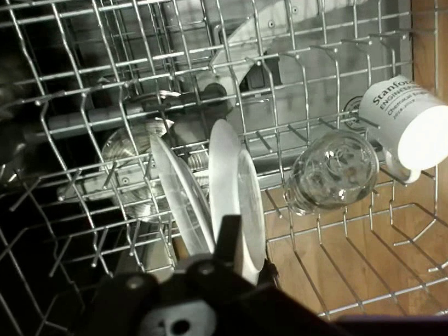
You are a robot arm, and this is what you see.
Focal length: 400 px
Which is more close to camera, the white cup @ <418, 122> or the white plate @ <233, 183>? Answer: the white plate
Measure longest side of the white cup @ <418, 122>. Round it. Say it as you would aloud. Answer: twelve centimetres
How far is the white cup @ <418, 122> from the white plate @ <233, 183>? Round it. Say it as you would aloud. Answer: twenty-one centimetres
